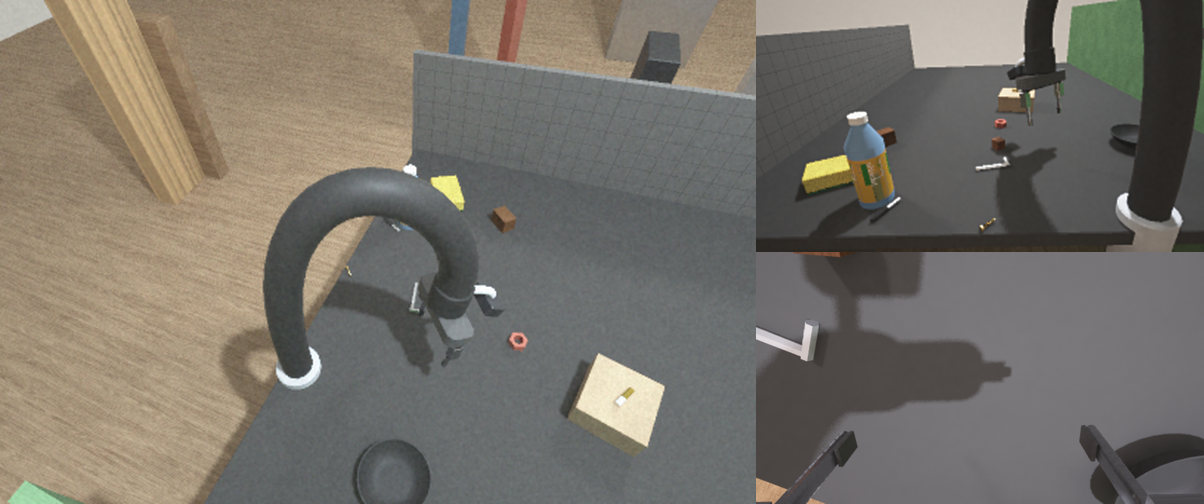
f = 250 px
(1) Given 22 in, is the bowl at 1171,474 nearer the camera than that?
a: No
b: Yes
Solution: b
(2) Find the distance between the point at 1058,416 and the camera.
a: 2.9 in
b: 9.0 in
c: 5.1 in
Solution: b
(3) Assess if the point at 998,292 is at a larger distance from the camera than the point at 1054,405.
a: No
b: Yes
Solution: a
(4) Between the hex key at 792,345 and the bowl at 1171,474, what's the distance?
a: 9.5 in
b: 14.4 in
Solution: b
